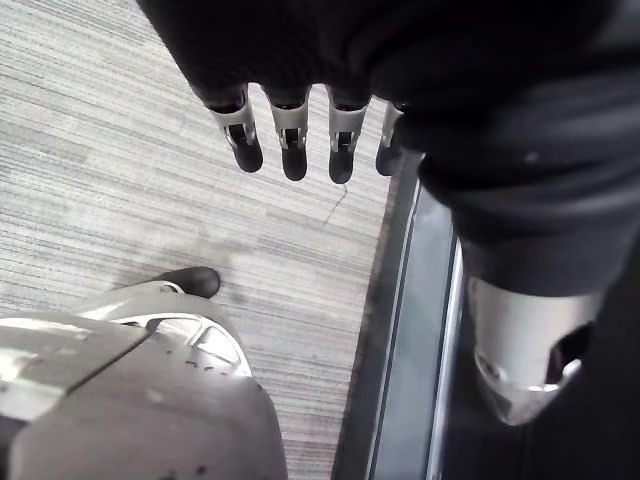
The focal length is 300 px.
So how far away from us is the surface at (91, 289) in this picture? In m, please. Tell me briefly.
Depth: 0.485 meters.
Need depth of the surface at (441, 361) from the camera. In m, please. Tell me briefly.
The depth is 0.483 meters.
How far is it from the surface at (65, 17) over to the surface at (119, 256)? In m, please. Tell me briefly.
About 0.422 meters apart.
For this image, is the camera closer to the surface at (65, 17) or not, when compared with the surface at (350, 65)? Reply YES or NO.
NO
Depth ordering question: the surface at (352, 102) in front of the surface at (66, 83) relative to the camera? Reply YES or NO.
YES
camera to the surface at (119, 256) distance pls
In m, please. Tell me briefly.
The surface at (119, 256) sits about 0.501 meters away.
